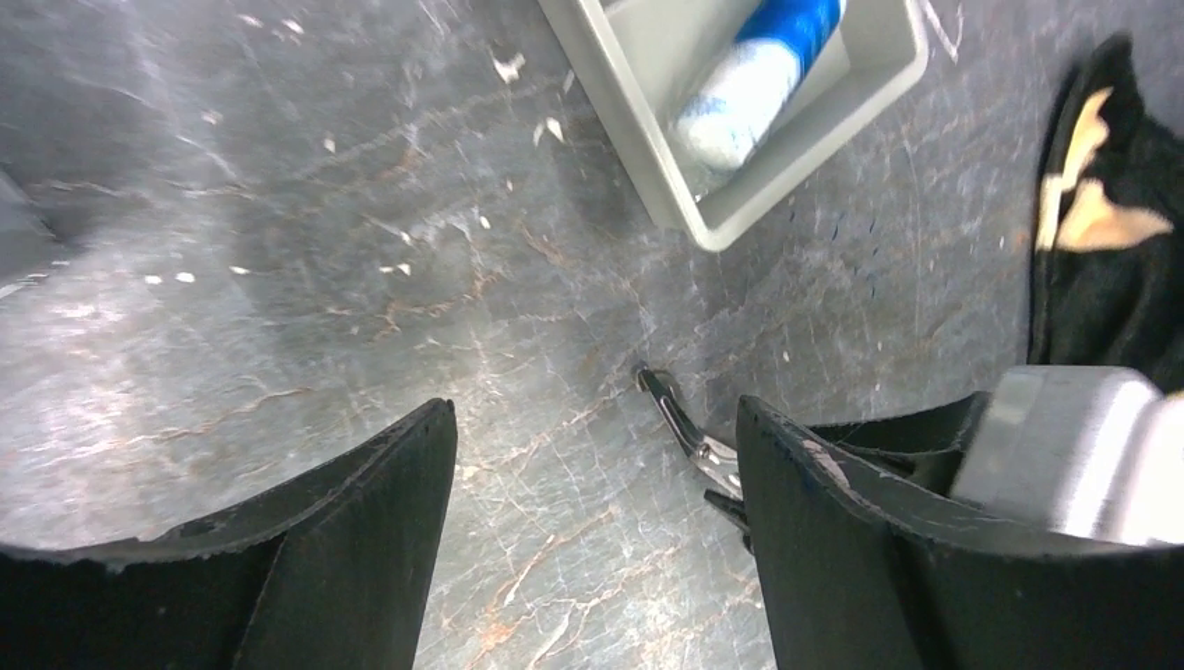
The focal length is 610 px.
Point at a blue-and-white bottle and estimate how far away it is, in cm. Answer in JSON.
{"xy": [749, 73], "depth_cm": 21.5}
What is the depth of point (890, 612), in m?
0.07
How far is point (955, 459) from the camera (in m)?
0.17
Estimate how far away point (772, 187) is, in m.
0.23
